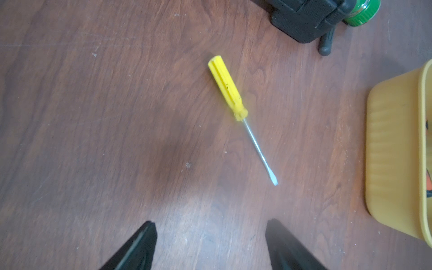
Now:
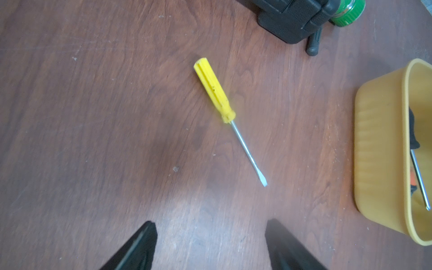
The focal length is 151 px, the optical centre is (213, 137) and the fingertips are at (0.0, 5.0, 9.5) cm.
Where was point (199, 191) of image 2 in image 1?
[210, 187]
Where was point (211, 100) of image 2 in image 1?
[224, 98]
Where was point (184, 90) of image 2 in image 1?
[198, 87]
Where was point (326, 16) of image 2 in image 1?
[342, 14]
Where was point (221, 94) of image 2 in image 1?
[235, 92]
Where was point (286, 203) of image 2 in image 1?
[296, 203]
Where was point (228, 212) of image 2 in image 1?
[238, 210]
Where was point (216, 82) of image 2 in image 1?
[230, 79]
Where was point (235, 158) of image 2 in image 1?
[246, 156]
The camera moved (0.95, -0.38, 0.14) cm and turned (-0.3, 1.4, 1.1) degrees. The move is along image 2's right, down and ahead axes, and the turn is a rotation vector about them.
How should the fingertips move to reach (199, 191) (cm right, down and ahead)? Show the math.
Match in image 1: (210, 187)
Lens distortion: small
With the camera's turn undone = (210, 187) rotated by (0.3, -1.4, -1.1) degrees = (207, 186)
Parallax in x = 207 − 199 = 8 px, too small to triangulate
Estimated depth ≈ 16.8 cm
Right of the camera ≈ -1.5 cm
Down from the camera ≈ 5.5 cm
Offset = (right, down, depth) − fingertips = (-1.5, 5.5, 16.8) − (0.0, 5.0, 9.5) = (-1.5, 0.5, 7.3) cm
Would the fingertips close on that exact spot? no
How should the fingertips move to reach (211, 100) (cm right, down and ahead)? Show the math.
Match in image 1: (224, 98)
Lens distortion: small
With the camera's turn undone = (224, 98) rotated by (0.3, -1.4, -1.1) degrees = (220, 97)
Parallax in x = 220 − 211 = 9 px, too small to triangulate
Estimated depth ≈ 17.7 cm
Right of the camera ≈ -0.2 cm
Down from the camera ≈ -4.1 cm
Offset = (right, down, depth) − fingertips = (-0.2, -4.1, 17.7) − (0.0, 5.0, 9.5) = (-0.2, -9.1, 8.2) cm
Would the fingertips close on that exact spot? no
